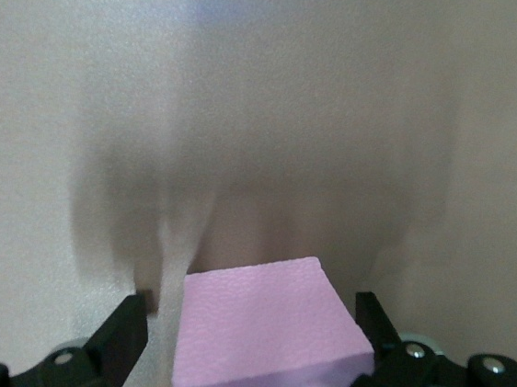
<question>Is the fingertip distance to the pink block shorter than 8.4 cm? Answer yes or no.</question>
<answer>yes</answer>
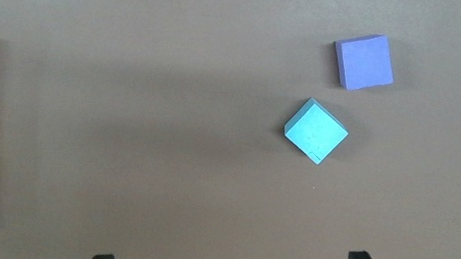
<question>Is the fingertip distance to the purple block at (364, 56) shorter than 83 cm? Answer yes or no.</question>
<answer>yes</answer>
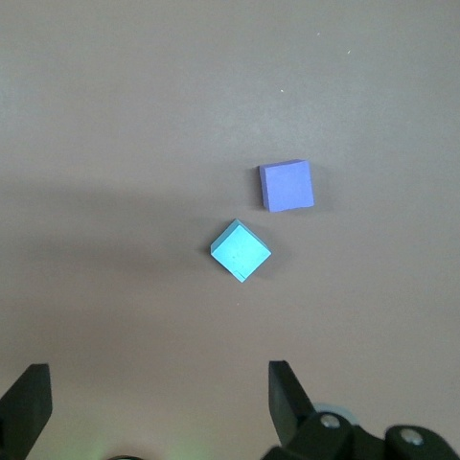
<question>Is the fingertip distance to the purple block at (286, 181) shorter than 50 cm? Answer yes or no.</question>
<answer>yes</answer>
